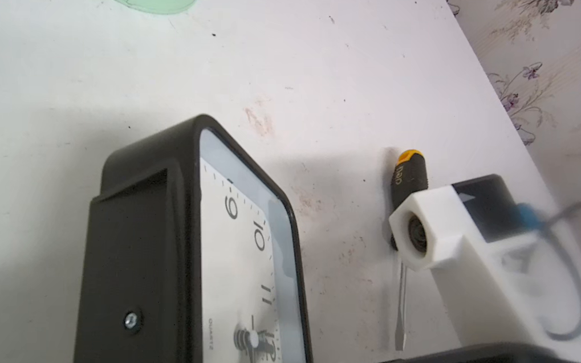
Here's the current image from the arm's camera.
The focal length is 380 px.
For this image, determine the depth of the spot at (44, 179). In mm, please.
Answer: 172 mm
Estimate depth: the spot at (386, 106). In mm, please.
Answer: 397 mm
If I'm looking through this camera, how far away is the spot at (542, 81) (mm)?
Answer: 649 mm
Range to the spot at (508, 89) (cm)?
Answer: 68.0 cm
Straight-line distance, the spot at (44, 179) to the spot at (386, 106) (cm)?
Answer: 31.2 cm
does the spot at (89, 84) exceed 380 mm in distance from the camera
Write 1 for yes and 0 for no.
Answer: 0
